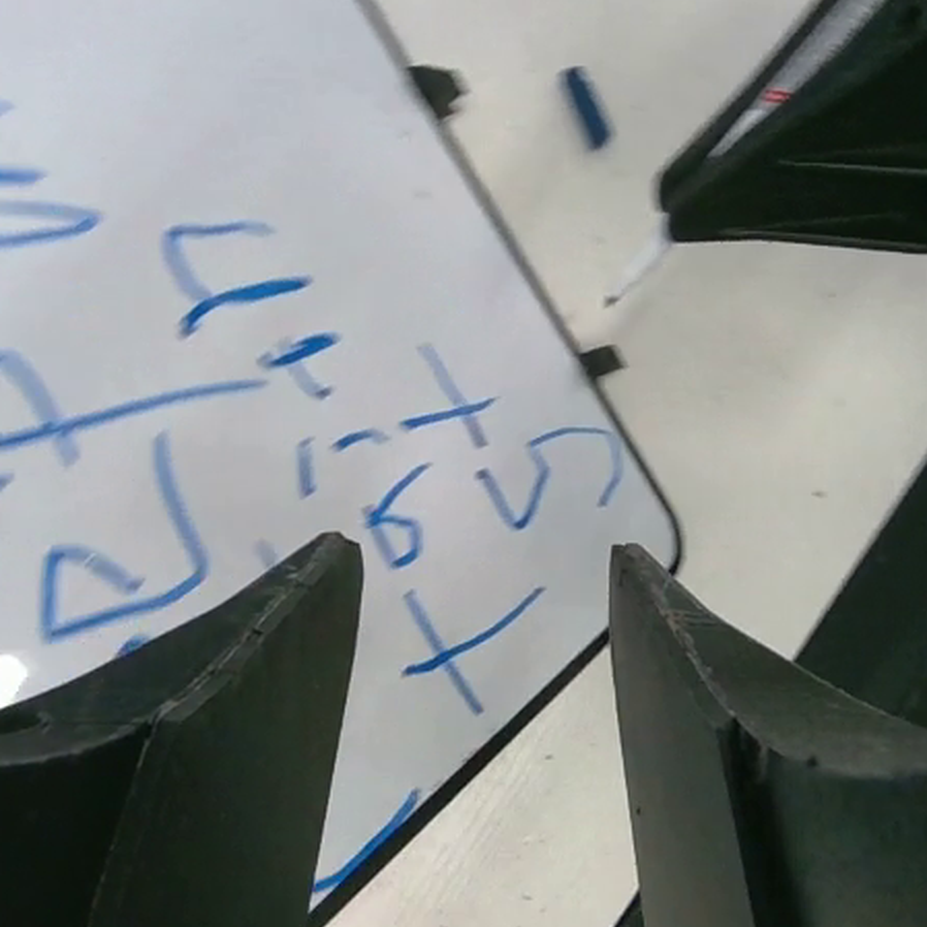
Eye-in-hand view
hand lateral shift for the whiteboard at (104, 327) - 11.7 centimeters to the left
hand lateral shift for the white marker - 6.4 centimeters to the right
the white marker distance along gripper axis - 27.4 centimeters
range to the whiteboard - 26.6 centimeters
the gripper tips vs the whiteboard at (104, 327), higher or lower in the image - lower
